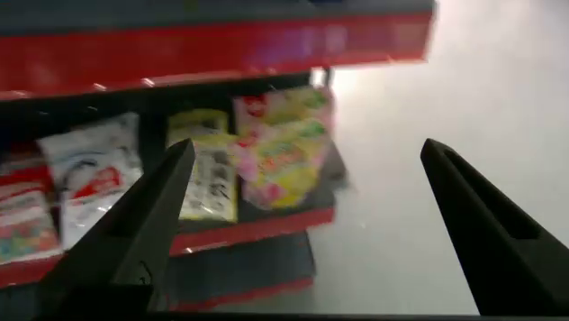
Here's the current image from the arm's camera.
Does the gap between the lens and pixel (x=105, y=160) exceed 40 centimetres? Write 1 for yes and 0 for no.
1
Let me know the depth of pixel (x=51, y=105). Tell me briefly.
About 61.0 centimetres from the camera.
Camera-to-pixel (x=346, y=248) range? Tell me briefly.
107.6 centimetres.
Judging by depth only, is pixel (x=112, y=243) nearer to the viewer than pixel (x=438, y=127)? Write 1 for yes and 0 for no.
1
